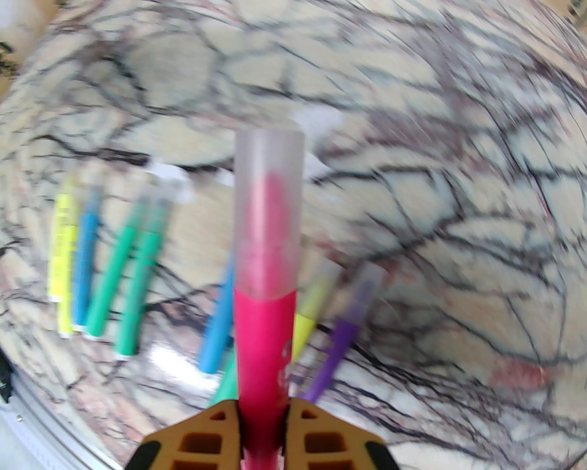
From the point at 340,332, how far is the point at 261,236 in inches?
4.85

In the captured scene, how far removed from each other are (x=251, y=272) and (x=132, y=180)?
201mm

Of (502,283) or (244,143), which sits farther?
(502,283)

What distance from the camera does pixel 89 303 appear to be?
21.7cm

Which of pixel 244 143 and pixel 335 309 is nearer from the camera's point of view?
pixel 244 143

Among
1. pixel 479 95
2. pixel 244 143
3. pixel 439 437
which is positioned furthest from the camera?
pixel 479 95

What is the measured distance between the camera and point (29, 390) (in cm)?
23.4

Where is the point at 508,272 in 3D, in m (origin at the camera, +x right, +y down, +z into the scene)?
(0.163, 0.023, 0.153)

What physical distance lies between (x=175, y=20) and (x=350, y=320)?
33.2cm

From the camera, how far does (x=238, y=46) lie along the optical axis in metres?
0.230

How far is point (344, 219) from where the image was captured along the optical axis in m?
0.186

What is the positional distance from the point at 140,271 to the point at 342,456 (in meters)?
0.181

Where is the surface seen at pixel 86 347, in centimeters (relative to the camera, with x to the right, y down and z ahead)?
(-15.1, 9.4, 21.8)

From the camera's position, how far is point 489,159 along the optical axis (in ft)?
0.547

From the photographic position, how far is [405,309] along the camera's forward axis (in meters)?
0.168

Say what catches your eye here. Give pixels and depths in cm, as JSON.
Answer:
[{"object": "pink pen", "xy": [265, 330], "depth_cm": 6.9}]

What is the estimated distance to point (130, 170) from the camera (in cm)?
23.2

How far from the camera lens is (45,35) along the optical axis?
36.8cm
